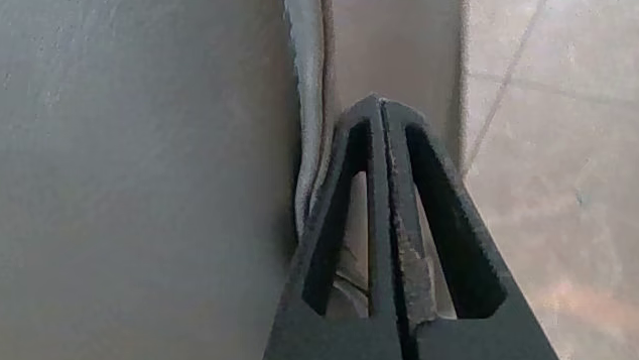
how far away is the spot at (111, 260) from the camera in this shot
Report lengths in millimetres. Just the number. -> 165
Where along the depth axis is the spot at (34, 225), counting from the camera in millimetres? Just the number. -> 160
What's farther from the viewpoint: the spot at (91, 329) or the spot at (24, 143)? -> spot at (91, 329)
